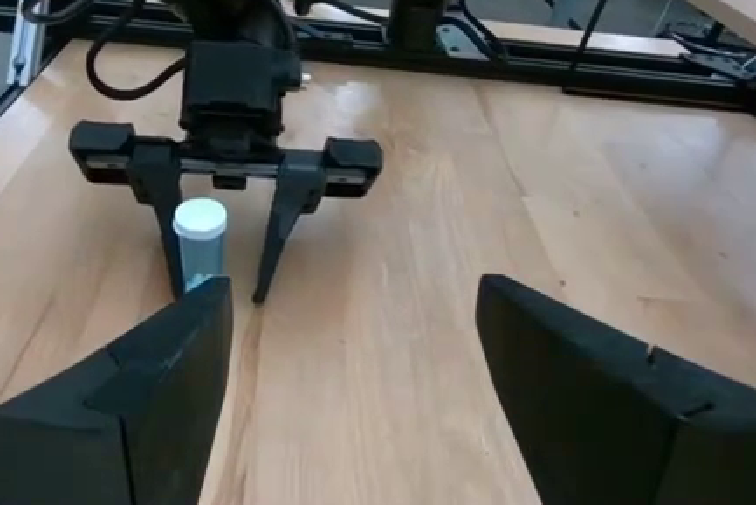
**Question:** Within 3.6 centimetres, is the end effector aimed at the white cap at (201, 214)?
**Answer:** no

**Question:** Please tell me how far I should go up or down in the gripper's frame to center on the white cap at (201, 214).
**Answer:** 5.2 centimetres down

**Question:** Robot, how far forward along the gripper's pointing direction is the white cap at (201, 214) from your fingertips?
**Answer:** 17.2 centimetres

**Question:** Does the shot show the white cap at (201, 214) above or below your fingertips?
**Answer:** above

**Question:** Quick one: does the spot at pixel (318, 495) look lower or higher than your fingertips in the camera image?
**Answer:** lower

